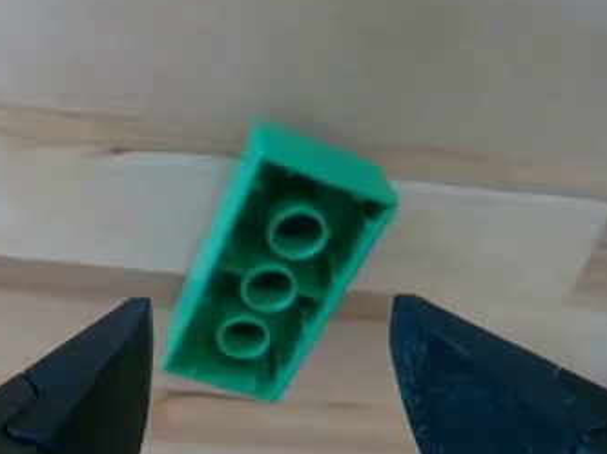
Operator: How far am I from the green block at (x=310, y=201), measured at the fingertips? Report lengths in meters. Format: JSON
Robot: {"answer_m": 0.032}
